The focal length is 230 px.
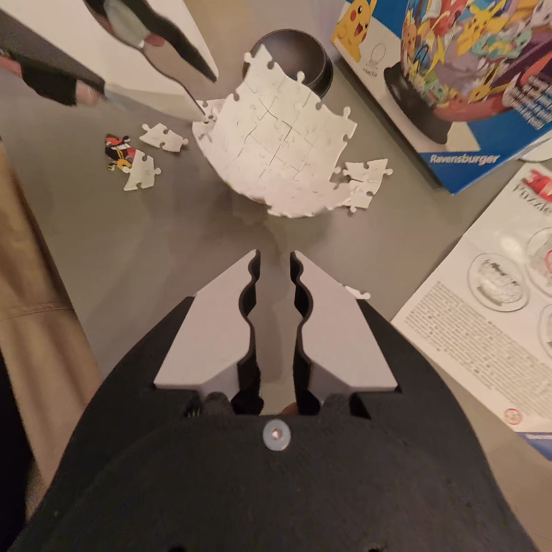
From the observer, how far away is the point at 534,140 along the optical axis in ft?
0.48

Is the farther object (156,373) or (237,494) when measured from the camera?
(156,373)

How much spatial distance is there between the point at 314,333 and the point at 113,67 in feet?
0.55

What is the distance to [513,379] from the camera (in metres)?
0.18

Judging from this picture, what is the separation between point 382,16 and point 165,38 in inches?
6.65

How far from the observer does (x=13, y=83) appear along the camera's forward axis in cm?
23.4

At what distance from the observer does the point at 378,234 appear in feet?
0.67

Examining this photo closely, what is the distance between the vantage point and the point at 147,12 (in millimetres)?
126

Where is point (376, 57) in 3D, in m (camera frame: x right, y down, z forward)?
(0.087, -0.188, 0.199)

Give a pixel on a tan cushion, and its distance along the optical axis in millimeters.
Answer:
[30, 298], 197 millimeters

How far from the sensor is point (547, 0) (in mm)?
122

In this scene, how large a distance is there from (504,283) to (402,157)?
140 mm

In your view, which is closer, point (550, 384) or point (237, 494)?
point (237, 494)

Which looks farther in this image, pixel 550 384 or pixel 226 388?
pixel 550 384

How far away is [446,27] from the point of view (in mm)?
157

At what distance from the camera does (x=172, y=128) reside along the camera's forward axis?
22.5cm

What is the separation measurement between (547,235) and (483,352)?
121 mm

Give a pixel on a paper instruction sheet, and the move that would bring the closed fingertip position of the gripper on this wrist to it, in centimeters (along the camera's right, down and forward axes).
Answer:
(492, 298), offset (17.8, 3.3, 3.8)

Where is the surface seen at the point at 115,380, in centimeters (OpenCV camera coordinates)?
(-4.4, 2.9, 6.4)
